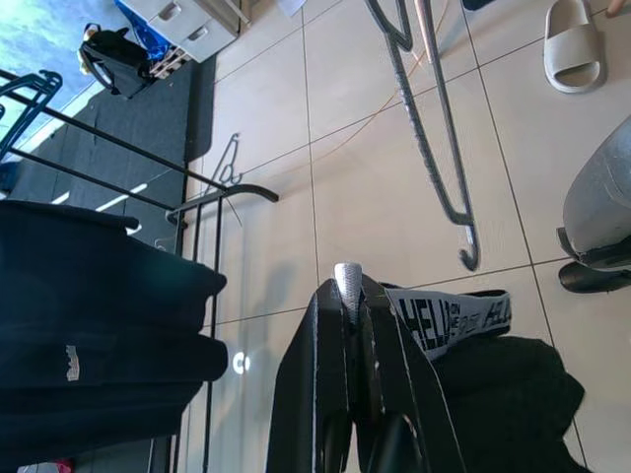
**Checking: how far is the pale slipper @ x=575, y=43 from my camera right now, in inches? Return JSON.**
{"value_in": 34.2}

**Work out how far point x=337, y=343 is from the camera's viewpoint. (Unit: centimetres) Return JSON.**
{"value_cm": 7.7}

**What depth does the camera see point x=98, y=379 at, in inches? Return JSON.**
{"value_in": 29.5}

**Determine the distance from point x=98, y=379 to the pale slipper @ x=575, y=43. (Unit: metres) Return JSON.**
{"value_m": 1.210}

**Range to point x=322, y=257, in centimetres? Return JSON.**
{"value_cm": 113.5}

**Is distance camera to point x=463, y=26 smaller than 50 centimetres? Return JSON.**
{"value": false}

